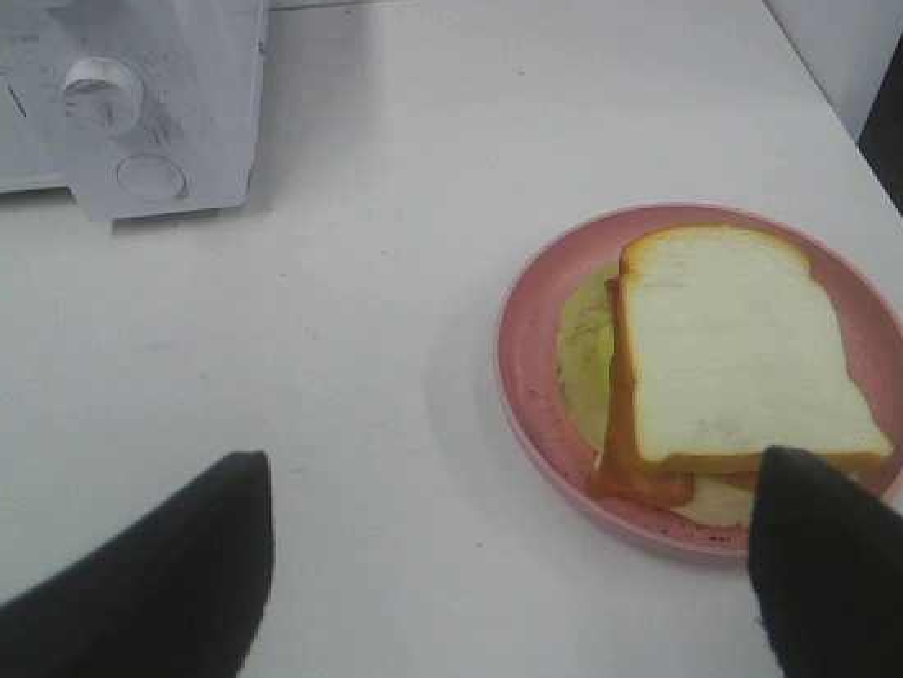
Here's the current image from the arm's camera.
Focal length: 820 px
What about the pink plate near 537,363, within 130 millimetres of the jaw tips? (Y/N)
N.

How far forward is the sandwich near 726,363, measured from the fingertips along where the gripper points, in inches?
Approximately 9.4 inches.

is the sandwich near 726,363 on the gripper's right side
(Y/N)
Y.

